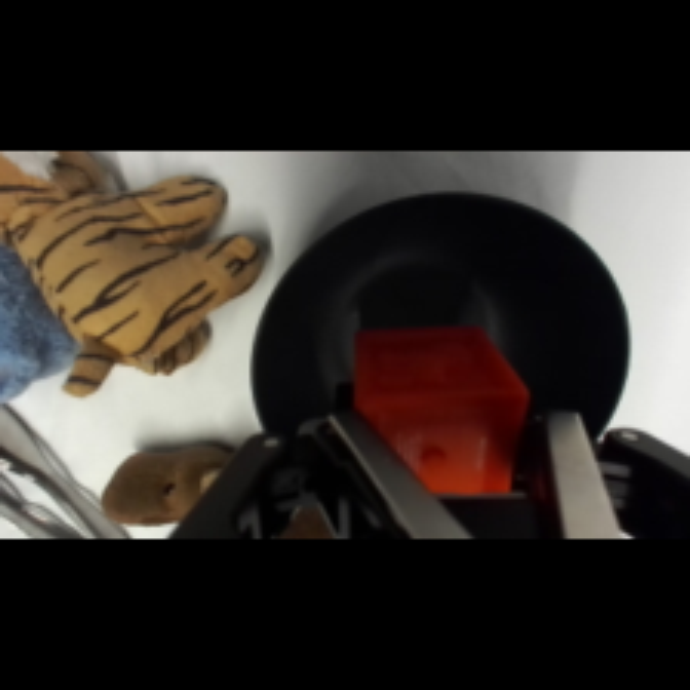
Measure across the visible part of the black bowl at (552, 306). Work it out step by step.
Real span ≈ 15.8 cm
Opposite edges: (266, 313), (624, 316)
Apparent span = sqrt((624 - 266)^2 + (316 - 313)^2) = 358 px
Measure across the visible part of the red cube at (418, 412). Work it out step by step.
Real span ≈ 5.0 cm
Opposite edges: (361, 412), (525, 412)
Apparent span = 525 - 361 = 164 px
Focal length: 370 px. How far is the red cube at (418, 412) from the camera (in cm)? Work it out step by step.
Distance = focal length * real span / apparent span = 370 * 5.0 / 164 = 11.3 cm
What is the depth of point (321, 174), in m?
0.195
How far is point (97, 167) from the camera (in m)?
0.179
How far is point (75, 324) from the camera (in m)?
0.155
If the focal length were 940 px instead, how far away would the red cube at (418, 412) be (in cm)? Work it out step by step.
Distance = focal length * real span / apparent span = 940 * 5.0 / 164 = 28.7 cm
